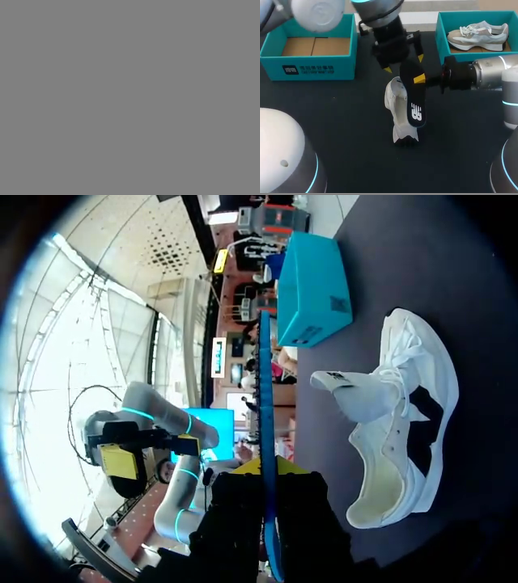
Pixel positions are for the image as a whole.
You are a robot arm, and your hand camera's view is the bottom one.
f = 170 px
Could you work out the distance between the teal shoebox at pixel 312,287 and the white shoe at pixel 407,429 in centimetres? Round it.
approx 35 cm

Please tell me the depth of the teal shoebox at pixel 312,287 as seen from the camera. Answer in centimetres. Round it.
Roughly 33 cm from the viewpoint.

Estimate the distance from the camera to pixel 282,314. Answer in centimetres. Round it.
I'd estimate 69 cm.

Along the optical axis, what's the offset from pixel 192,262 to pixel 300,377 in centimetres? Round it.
Close to -333 cm.

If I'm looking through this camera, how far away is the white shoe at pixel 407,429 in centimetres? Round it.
Maybe 12 cm.

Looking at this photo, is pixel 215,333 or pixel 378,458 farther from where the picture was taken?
Probably pixel 215,333.

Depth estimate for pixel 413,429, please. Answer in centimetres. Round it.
Roughly 12 cm.

